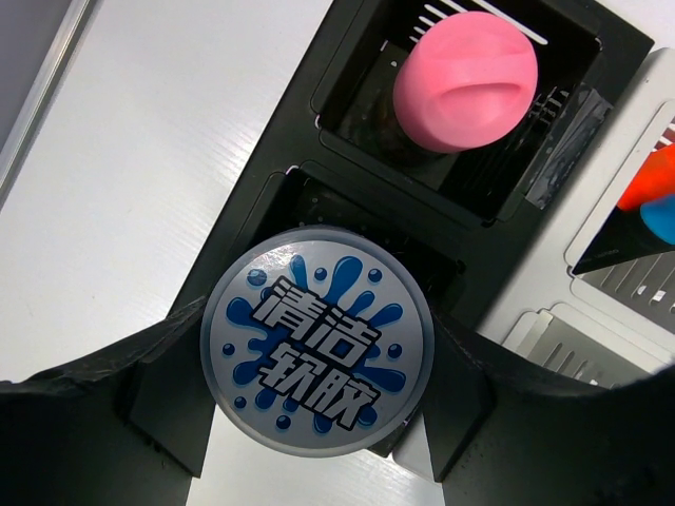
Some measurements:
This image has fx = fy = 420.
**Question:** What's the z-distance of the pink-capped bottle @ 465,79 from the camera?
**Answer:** 0.123 m

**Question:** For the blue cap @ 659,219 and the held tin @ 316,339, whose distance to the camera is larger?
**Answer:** the blue cap

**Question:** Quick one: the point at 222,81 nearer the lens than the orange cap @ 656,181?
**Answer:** nope

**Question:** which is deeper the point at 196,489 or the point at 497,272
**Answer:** the point at 196,489

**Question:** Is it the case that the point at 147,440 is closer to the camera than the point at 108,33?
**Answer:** yep

